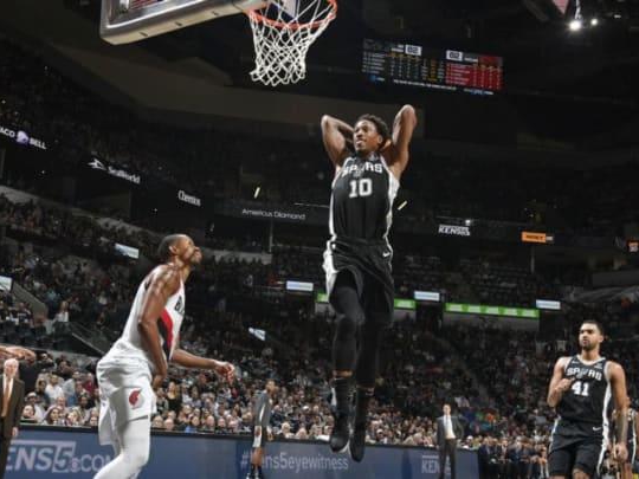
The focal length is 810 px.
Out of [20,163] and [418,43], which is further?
[418,43]

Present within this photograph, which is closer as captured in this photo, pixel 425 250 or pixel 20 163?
pixel 20 163

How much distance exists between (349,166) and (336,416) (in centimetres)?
182

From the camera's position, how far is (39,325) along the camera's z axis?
2086 centimetres

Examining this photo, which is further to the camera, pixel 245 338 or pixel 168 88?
pixel 168 88

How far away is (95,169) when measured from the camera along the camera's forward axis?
28.9 meters

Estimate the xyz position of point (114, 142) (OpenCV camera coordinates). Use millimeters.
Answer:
(-7951, -3761, 31800)

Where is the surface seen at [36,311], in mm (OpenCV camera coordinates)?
(-7864, 2005, 22855)

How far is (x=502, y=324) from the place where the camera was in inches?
1512

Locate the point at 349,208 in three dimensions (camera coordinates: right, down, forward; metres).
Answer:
(0.22, -0.22, 5.87)

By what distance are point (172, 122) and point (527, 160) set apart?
60.5ft

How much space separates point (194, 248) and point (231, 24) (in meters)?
28.2

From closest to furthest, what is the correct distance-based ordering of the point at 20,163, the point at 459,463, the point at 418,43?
the point at 459,463 < the point at 20,163 < the point at 418,43

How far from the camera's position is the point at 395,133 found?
6055 mm

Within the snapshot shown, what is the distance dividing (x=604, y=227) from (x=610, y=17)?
1715cm

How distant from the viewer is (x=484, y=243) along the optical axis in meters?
40.6

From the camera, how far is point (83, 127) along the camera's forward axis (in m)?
30.4

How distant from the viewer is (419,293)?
36.2 m

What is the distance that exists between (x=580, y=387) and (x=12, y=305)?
17046mm

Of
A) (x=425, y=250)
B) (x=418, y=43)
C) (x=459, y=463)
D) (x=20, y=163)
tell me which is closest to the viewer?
(x=459, y=463)

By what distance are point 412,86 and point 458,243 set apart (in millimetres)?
10399

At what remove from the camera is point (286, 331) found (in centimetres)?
3269

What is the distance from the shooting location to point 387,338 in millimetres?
34360
